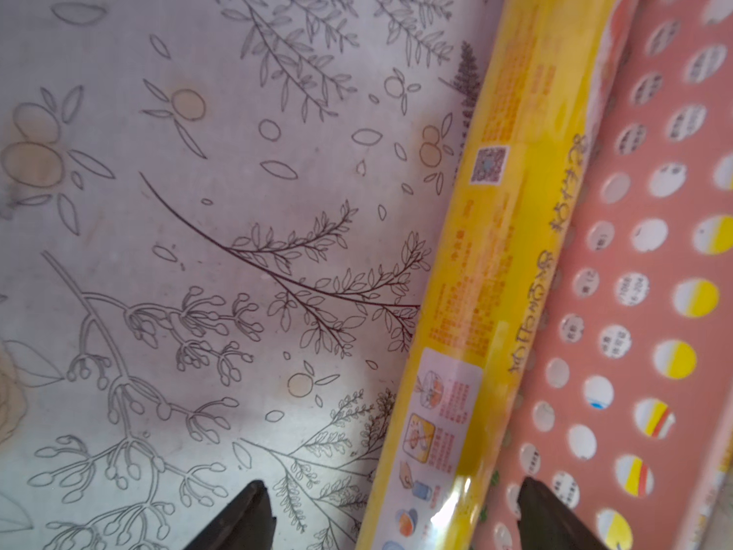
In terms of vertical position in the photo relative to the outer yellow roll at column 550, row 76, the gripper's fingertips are further down.
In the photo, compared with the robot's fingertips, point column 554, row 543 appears lower.
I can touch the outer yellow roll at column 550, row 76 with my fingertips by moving 4.1 cm to the right, 9.9 cm up and 4.5 cm forward.
